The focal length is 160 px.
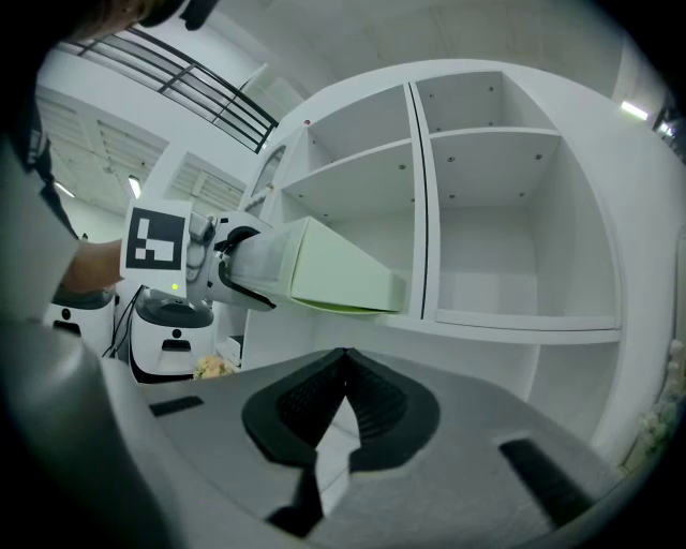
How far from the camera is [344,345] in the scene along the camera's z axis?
0.494 metres

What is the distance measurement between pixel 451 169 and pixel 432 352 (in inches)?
16.98

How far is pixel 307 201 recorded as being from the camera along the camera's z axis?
0.510m

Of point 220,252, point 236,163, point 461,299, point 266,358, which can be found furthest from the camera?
point 236,163

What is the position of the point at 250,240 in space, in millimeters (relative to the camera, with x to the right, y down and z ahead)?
(-105, -32, 164)

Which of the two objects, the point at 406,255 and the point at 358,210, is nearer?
the point at 406,255

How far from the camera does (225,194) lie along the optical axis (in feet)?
7.109

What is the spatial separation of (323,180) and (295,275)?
375 mm

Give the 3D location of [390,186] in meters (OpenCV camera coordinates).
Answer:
(0.116, -0.212, 0.379)

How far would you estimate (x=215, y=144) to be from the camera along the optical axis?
1227 mm

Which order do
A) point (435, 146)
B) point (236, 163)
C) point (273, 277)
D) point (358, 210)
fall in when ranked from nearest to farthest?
1. point (273, 277)
2. point (435, 146)
3. point (358, 210)
4. point (236, 163)

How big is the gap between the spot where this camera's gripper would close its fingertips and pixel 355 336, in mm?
409

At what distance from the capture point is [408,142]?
0.248 meters

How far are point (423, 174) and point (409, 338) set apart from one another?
0.382 meters

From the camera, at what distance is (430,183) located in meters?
0.212

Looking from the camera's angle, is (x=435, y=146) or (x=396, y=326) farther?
(x=435, y=146)

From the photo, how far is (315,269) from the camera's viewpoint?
0.414ft

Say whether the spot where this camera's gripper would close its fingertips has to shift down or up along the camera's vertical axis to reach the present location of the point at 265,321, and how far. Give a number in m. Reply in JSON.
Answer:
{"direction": "down", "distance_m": 0.096}

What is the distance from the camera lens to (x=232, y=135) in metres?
1.445

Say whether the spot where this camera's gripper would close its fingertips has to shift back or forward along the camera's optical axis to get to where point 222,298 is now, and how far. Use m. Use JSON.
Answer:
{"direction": "forward", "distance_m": 0.063}

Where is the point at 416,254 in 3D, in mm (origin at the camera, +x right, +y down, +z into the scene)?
(95, -19, 205)

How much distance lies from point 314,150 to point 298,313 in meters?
0.633

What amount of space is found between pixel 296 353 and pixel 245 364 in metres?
0.188

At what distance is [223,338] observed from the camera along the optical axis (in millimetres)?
539

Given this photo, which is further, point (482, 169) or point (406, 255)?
point (406, 255)

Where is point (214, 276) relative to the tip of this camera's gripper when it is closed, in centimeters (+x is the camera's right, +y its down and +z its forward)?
(-14.7, -4.5, 5.5)

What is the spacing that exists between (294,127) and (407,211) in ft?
5.773
